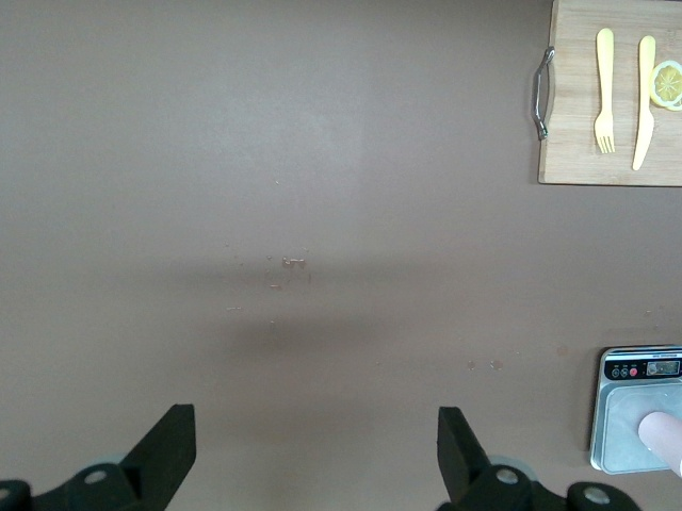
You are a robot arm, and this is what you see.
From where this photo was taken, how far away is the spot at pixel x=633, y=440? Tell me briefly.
Somewhere near 629 mm.

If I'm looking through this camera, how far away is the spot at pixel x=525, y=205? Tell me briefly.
I'd say 584 mm.

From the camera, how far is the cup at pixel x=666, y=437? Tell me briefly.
The depth is 575 mm.

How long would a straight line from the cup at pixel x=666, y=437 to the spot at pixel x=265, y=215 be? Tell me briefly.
I'd say 636 mm.

